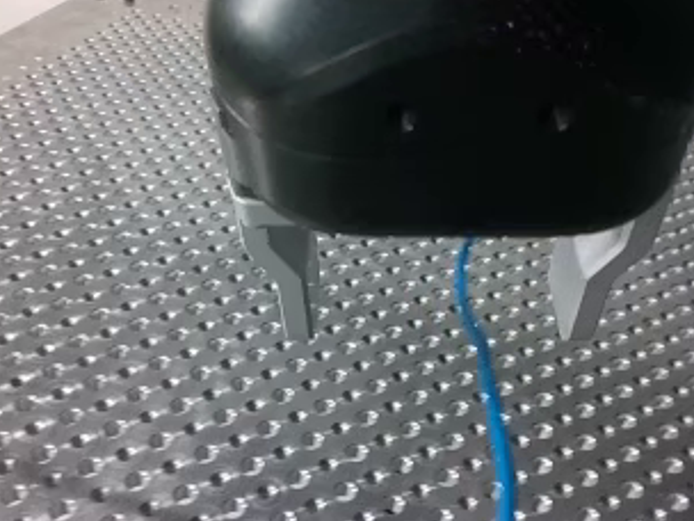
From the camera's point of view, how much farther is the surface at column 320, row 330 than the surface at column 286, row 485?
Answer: Around 7.2 cm deeper.
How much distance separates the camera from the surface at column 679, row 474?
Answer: Roughly 30.7 cm from the viewpoint.
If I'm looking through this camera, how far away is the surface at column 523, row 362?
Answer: It's roughly 35.4 cm from the lens.
